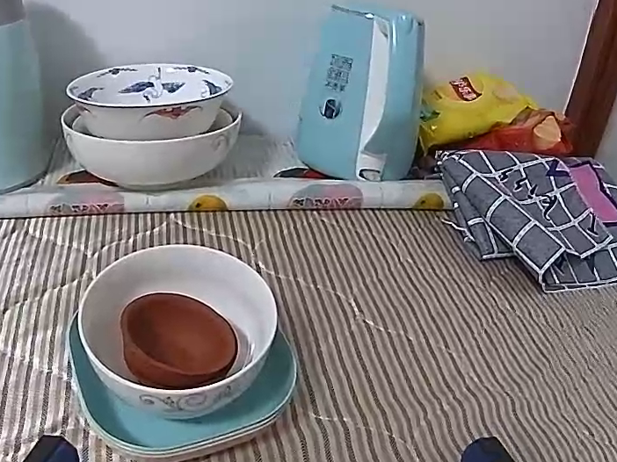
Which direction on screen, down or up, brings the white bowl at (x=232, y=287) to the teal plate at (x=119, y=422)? down
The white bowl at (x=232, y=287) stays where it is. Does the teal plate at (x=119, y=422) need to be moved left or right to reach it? right
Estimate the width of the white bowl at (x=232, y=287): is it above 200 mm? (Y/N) N
